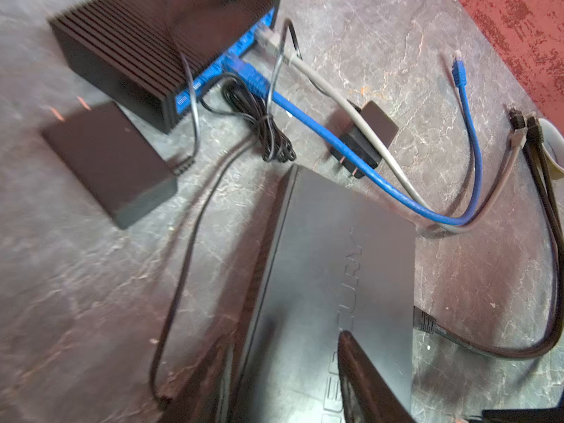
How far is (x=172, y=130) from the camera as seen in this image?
155 mm

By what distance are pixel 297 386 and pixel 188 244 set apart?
0.294ft

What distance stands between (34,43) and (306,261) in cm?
19.9

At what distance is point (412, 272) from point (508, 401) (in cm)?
14.6

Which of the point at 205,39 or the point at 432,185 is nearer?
the point at 205,39

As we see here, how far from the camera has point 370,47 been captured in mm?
267

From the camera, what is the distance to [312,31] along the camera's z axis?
0.776 ft

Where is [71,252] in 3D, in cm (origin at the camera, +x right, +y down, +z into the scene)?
(-10.4, 1.9, 11.9)

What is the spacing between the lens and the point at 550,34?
39.3cm

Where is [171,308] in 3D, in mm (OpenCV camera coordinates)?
(-58, 48, 127)

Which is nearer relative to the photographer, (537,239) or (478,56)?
(537,239)

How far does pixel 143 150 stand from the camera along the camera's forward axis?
120 mm

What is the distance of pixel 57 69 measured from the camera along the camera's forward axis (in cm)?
14.1

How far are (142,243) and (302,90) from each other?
0.168 m

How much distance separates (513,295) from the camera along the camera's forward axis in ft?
0.767

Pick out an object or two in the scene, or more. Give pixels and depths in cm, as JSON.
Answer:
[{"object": "switch", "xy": [337, 238], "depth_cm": 14.7}]

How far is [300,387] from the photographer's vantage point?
0.115m
